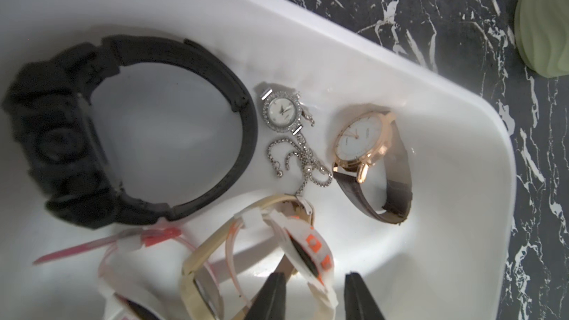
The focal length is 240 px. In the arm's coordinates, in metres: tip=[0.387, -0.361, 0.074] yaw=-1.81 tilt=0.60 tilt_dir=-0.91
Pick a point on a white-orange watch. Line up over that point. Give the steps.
White-orange watch: pixel (308, 248)
Going straight down, the gripper lands at: (304, 267)
Offset right in the picture ~ 0.001 m
Offset up in the picture ~ 0.008 m
Picture right, in the arm's axes = (cos(yaw), sin(yaw)) = (cos(-1.81), sin(-1.81)) = (-0.237, -0.972)
Picture up, in the arm's axes = (-sin(yaw), cos(yaw)) = (0.972, -0.237)
Move = offset right * picture right + offset up * picture up = 0.001 * (-0.237, -0.972) + 0.008 * (0.972, -0.237) = (0.008, -0.003) m
New position = tip + move = (0.387, -0.361) + (0.008, -0.003) = (0.395, -0.364) m
Distance to move = sqrt(0.008**2 + (-0.003)**2) = 0.009 m
Lined up before the move (within 0.02 m)? 0.009 < 0.02, so yes
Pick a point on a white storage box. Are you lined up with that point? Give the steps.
White storage box: pixel (461, 99)
Going straight down, the gripper lands at: (304, 267)
Offset right in the picture ~ 0.076 m
Offset up in the picture ~ 0.074 m
Picture right, in the arm's axes = (cos(yaw), sin(yaw)) = (cos(-1.81), sin(-1.81)) = (-0.237, -0.972)
Picture up, in the arm's axes = (-sin(yaw), cos(yaw)) = (0.972, -0.237)
Move = offset right * picture right + offset up * picture up = 0.076 * (-0.237, -0.972) + 0.074 * (0.972, -0.237) = (0.054, -0.091) m
New position = tip + move = (0.387, -0.361) + (0.054, -0.091) = (0.441, -0.452) m
Distance to move = sqrt(0.054**2 + (-0.091)**2) = 0.106 m
Lined up (within 0.02 m)? 0.106 >= 0.02, so no
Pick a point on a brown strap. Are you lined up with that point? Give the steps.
Brown strap: pixel (400, 195)
Going straight down, the gripper lands at: (304, 267)
Offset right in the picture ~ 0.083 m
Offset up in the picture ~ 0.020 m
Picture right, in the arm's axes = (cos(yaw), sin(yaw)) = (cos(-1.81), sin(-1.81)) = (-0.237, -0.972)
Picture up, in the arm's axes = (-sin(yaw), cos(yaw)) = (0.972, -0.237)
Move = offset right * picture right + offset up * picture up = 0.083 * (-0.237, -0.972) + 0.020 * (0.972, -0.237) = (0.000, -0.085) m
New position = tip + move = (0.387, -0.361) + (0.000, -0.085) = (0.387, -0.446) m
Distance to move = sqrt(0.000**2 + (-0.085)**2) = 0.085 m
Lined up (within 0.02 m)? 0.085 >= 0.02, so no
